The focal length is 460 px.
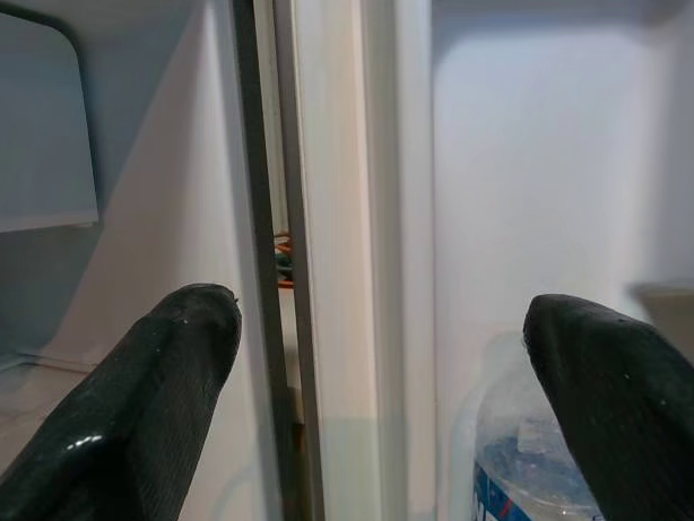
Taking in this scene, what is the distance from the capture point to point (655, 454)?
0.199 feet

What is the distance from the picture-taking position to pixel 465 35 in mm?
216

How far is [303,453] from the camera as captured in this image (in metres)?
0.289

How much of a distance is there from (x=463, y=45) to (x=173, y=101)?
0.151 m

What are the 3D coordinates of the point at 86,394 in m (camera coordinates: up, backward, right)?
(-0.018, -0.062, -0.035)

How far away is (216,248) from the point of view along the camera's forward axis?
255 millimetres

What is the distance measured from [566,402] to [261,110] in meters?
0.206

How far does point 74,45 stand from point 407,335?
0.805ft

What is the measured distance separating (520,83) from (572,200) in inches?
2.70

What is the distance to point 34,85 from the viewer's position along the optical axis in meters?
0.240

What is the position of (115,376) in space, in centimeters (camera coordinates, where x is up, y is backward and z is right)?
(-1.6, -6.4, -3.2)

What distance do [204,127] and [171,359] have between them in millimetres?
198

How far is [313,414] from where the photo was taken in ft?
0.850

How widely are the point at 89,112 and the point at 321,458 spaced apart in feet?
0.796

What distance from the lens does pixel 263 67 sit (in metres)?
0.232

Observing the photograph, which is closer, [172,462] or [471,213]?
[172,462]

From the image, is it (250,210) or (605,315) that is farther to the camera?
(250,210)

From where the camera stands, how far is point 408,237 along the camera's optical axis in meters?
0.207

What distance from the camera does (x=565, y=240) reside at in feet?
0.819

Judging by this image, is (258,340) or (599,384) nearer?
(599,384)

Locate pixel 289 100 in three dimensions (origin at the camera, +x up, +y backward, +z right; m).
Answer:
(0.077, -0.222, -0.027)
